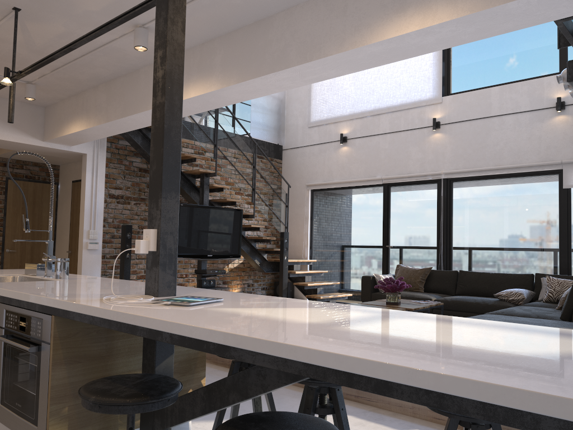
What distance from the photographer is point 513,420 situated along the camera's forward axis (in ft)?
2.74

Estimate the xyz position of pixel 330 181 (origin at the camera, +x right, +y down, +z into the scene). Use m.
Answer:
(0.80, -0.74, 8.90)

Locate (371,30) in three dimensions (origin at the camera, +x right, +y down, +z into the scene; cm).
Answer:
(53, -120, 311)

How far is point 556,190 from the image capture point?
654 cm

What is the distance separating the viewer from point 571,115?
639 cm

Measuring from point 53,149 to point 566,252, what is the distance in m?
6.79

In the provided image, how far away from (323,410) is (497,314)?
3.33 m

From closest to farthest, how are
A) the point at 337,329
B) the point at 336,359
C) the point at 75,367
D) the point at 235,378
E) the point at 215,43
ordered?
the point at 336,359 → the point at 337,329 → the point at 235,378 → the point at 75,367 → the point at 215,43

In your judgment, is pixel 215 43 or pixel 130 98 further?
pixel 130 98

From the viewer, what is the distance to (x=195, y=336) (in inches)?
54.8

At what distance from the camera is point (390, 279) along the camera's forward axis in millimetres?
5403

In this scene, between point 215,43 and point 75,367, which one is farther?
point 215,43

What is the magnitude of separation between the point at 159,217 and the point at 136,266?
542cm

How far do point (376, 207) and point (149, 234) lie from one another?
6.52 meters

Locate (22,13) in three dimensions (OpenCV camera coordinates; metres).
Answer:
(-2.01, -1.59, 3.77)

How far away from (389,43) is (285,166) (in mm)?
6601

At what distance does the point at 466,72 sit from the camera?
7.42 meters

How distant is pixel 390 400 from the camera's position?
3519 mm

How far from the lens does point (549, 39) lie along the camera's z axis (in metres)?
6.68

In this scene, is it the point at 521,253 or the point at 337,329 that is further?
the point at 521,253

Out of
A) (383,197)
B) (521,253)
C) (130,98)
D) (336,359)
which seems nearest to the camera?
(336,359)

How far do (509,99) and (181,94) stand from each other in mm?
5987

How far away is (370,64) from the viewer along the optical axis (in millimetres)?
3440
